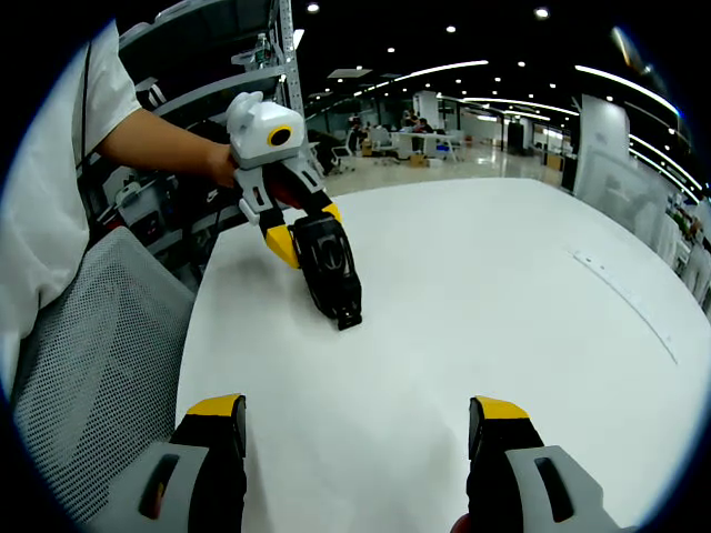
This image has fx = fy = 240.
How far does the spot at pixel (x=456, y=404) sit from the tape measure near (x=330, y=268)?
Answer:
15.5 cm
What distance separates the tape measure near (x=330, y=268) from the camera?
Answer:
21.0 cm
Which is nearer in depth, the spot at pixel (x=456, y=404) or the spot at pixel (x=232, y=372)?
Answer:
the spot at pixel (x=456, y=404)
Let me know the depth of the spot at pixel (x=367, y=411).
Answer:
15.5 cm
